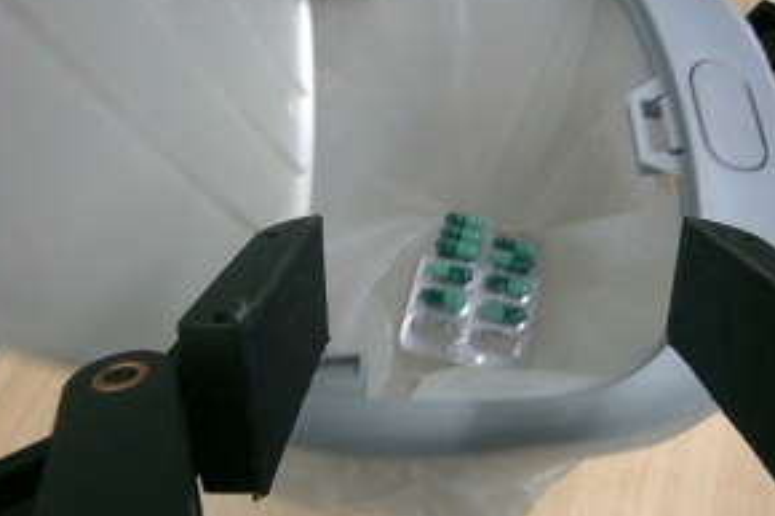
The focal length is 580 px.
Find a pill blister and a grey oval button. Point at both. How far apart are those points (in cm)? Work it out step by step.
Pill blister: at (474, 292), depth: about 27.2 cm
Grey oval button: at (722, 94), depth: about 18.7 cm
Difference across the image: about 10.7 cm
Depth difference = 27.2 - 18.7 = 8.5 cm
Total distance = sqrt(difference across the image^2 + depth difference^2) = sqrt(10.7^2 + 8.5^2) = 13.7 cm
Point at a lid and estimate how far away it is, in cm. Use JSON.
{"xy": [97, 36], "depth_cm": 10.8}
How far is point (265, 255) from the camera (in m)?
0.09
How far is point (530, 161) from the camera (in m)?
0.28
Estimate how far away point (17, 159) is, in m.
0.09
